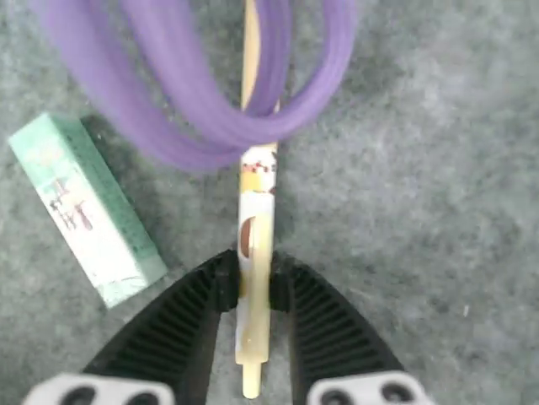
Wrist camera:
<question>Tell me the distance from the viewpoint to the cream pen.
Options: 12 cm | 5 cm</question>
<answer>12 cm</answer>
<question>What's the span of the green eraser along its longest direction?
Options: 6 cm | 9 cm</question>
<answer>6 cm</answer>
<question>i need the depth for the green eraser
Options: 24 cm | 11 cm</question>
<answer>11 cm</answer>
